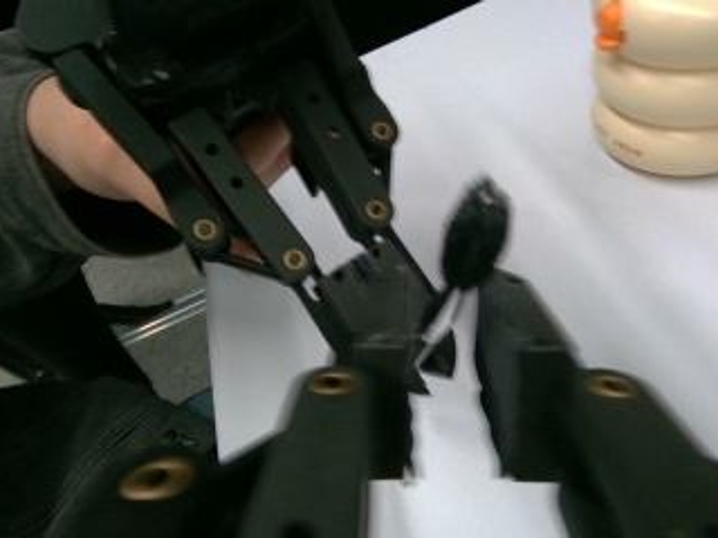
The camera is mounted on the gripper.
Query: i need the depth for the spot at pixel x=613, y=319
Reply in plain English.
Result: Estimated at 223mm.
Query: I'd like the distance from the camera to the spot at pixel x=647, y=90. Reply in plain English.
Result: The depth is 226mm.
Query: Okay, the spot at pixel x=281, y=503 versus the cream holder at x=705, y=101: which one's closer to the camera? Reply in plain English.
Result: the spot at pixel x=281, y=503
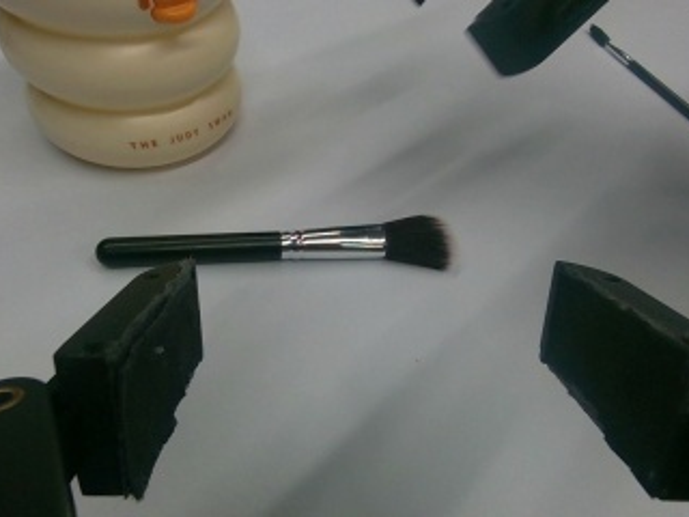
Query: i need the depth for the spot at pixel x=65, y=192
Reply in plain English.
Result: Estimated at 212mm.
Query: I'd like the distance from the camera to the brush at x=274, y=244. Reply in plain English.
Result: The depth is 199mm.
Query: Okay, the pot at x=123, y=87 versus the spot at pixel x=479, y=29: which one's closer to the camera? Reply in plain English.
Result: the spot at pixel x=479, y=29
